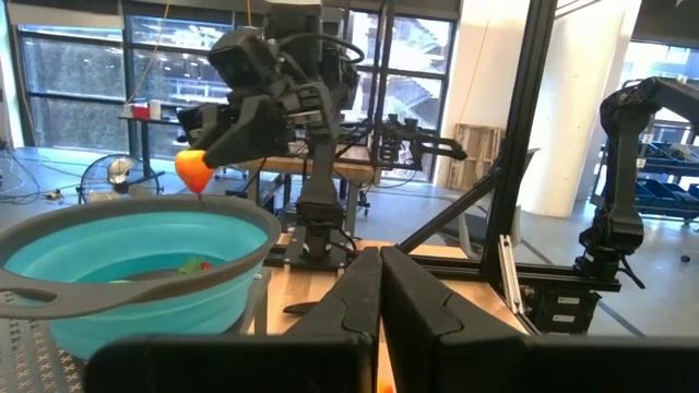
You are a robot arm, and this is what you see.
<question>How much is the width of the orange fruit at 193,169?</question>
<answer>Something like 2.3 cm.</answer>
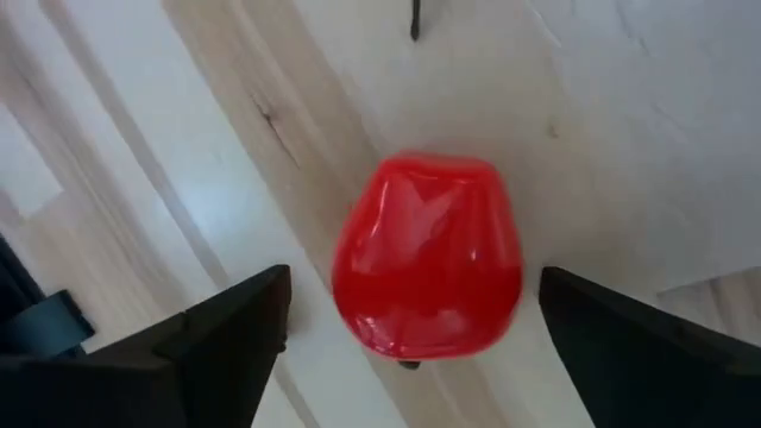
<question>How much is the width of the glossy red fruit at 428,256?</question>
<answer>Something like 4.8 cm.</answer>
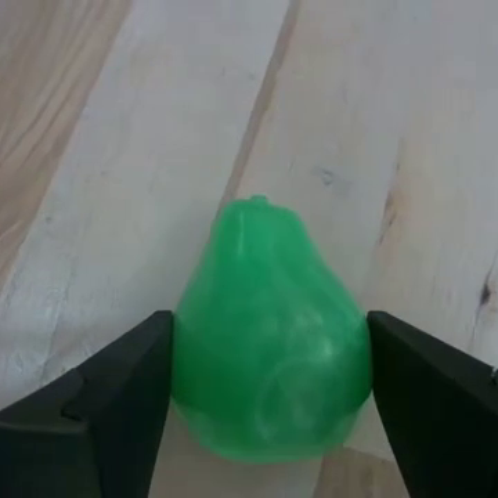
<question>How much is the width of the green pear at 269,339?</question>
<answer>Something like 4.1 cm.</answer>
